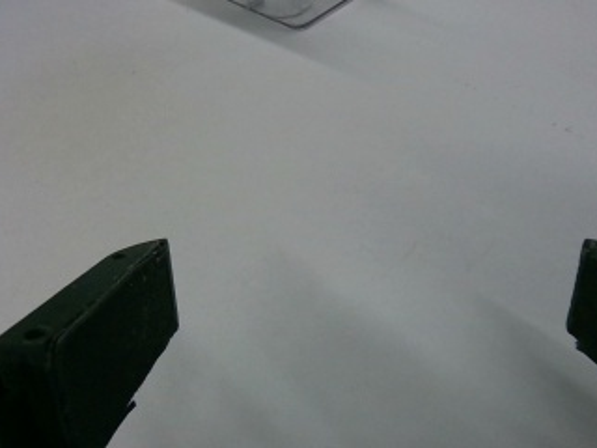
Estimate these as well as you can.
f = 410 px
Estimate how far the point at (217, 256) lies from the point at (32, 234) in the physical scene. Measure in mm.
81 mm
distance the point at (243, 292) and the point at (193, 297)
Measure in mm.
17 mm
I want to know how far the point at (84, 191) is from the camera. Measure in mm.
179 mm
